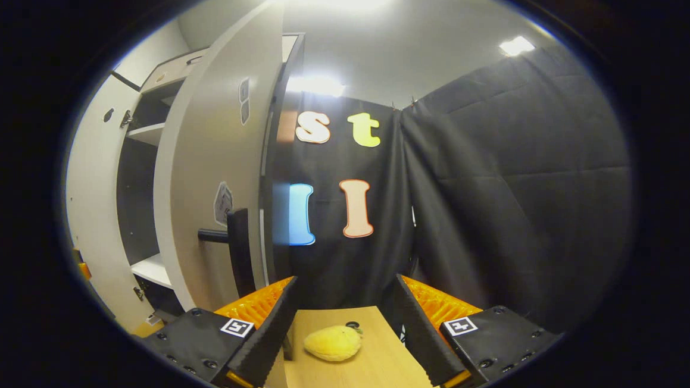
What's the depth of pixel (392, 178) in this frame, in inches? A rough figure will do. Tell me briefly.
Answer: The distance between the lens and pixel (392, 178) is 41 in.
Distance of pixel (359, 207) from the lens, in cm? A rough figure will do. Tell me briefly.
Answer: The z-distance from the camera to pixel (359, 207) is 94 cm.
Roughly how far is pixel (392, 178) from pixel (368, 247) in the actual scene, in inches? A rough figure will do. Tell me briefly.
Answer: The distance of pixel (392, 178) from pixel (368, 247) is about 18 in.
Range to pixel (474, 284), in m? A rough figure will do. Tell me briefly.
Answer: From the viewpoint of this photo, pixel (474, 284) is 0.55 m away.
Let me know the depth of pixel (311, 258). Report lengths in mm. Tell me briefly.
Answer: From the lens, pixel (311, 258) is about 821 mm away.
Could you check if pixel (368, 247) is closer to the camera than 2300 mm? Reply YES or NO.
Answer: YES
